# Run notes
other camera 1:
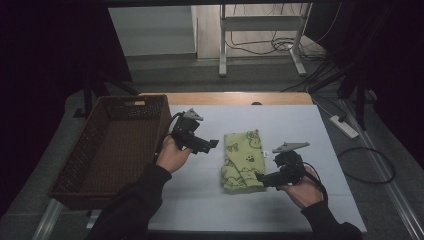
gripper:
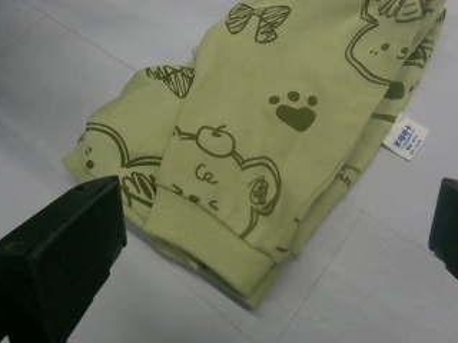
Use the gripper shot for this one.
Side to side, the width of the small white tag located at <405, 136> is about 0.020 meters.
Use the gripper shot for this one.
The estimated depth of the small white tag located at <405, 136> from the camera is 0.192 meters.
